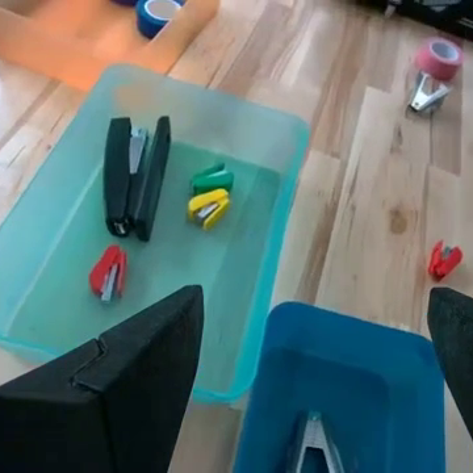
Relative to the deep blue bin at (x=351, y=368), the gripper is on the left.
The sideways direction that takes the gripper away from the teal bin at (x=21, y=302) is right.
